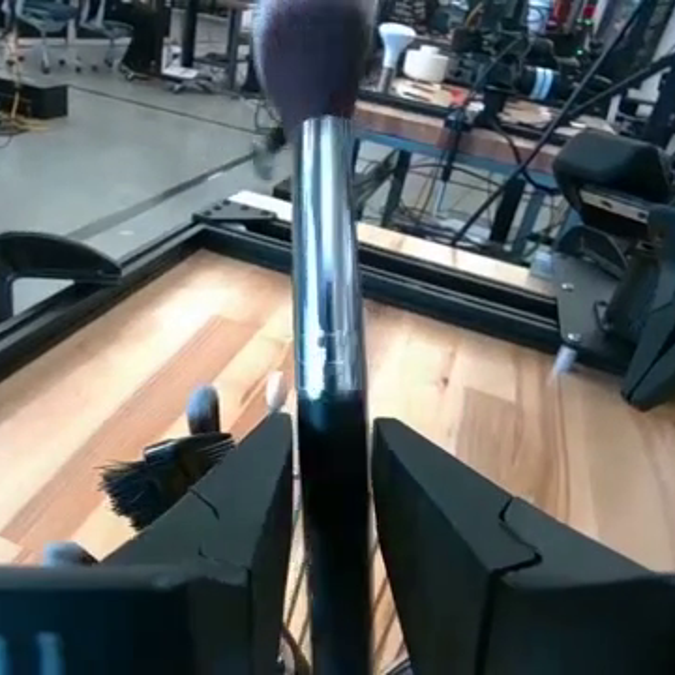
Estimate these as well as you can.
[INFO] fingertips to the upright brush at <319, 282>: 3.1 centimetres
